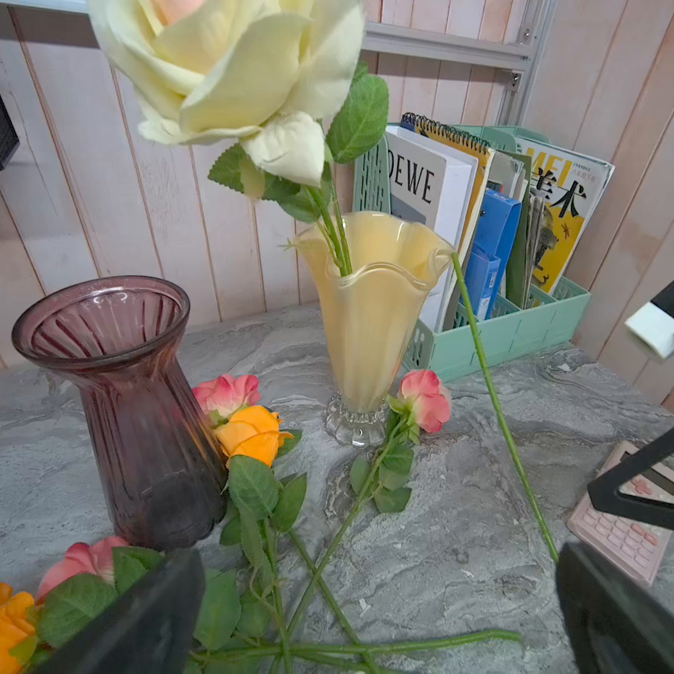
Prompt: Still short of the orange rose at (251, 436) after the jaws advance 0.1 metres straight ahead?
Response: yes

Prompt: how far do I still have to push forward to be even with the cream rose at (237, 68)
(in meters) A rough figure will do.
Response: 0.07

Prompt: Is the purple vase at (102, 333) less than 0.6 metres from where the fingers end?
Response: yes

